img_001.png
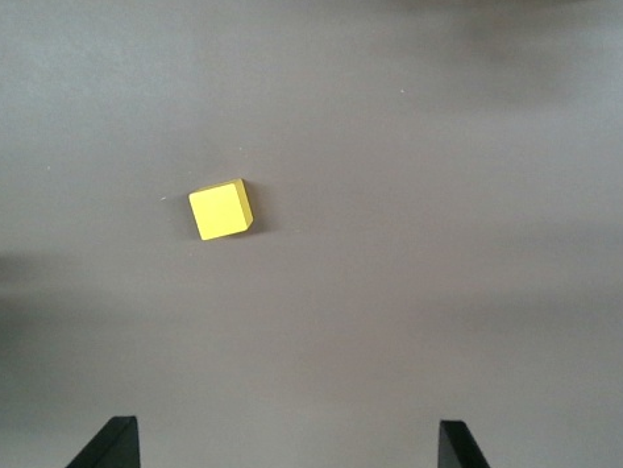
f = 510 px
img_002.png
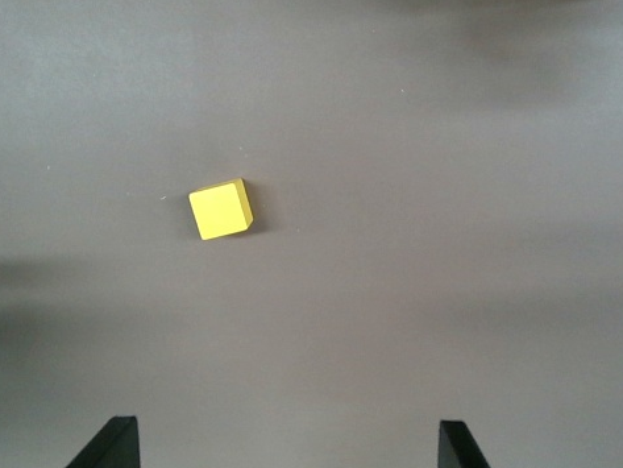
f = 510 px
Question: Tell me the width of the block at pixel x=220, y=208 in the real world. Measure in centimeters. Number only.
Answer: 5.9

